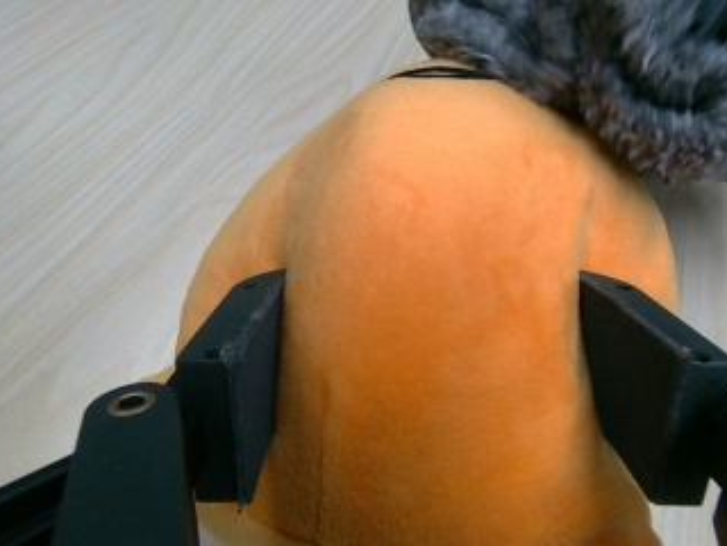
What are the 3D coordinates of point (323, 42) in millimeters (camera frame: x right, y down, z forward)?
(-25, -146, 312)

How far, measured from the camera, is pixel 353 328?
82mm

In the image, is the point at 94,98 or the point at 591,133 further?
the point at 94,98

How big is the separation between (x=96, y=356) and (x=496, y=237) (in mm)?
154

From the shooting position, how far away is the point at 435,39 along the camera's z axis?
13.2 cm

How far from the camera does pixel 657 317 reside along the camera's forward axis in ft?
0.24

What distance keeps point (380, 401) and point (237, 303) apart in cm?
2.9

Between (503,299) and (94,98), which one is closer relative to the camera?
(503,299)

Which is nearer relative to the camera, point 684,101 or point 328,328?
point 328,328

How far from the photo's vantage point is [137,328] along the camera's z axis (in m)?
0.18

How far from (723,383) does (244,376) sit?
66 millimetres

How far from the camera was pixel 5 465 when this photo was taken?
15.6 centimetres

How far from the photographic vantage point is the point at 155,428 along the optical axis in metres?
0.06

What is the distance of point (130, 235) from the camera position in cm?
21.2

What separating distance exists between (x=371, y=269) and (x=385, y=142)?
24 mm

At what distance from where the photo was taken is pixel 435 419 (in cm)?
7.9

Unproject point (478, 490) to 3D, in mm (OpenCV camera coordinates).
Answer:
(18, 34, 76)

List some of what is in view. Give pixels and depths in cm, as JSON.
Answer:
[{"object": "orange plush toy", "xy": [439, 317], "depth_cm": 8.2}]
